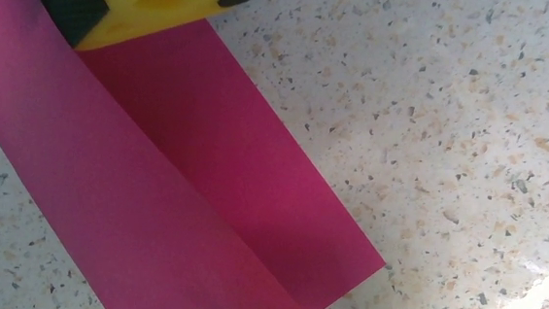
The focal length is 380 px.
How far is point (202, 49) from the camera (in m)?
0.144
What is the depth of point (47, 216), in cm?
14.6
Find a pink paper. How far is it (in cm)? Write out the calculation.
Pixel: (153, 248)
Opposite edges: (64, 244), (167, 159)
Apparent size = sqrt((167 - 64)**2 + (244 - 159)**2) = 134 px
Real size ~ 5.2 cm
Depth = focal length * real size / apparent size = 380 * 5.2 / 134 = 14.7 cm
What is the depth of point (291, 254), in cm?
13.7
